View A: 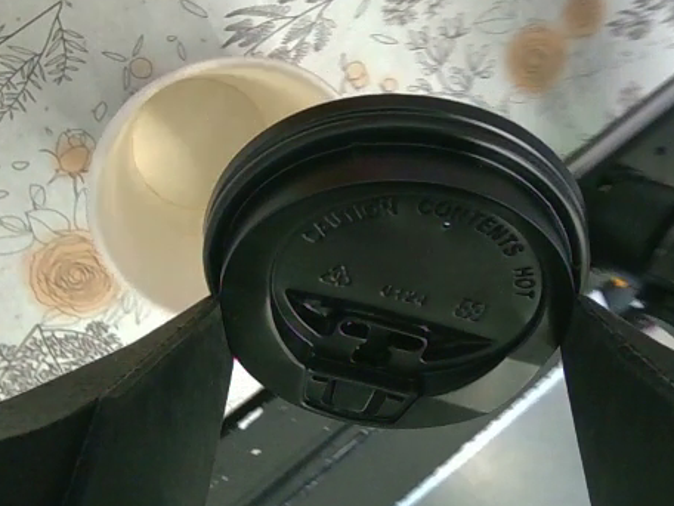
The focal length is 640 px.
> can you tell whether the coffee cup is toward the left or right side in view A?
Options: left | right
left
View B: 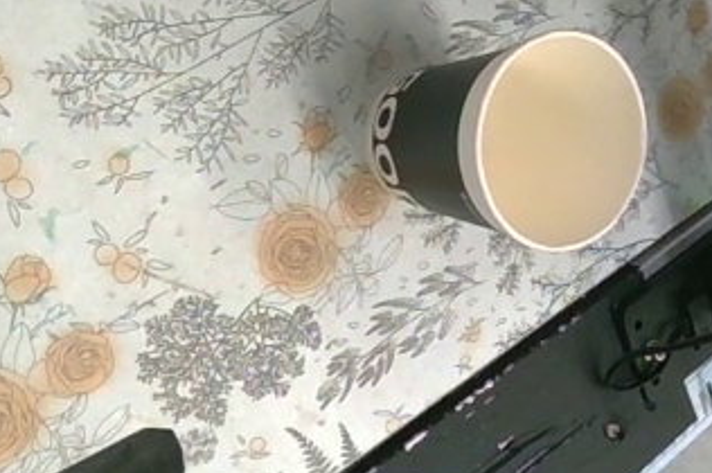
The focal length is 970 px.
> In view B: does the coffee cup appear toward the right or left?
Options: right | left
right
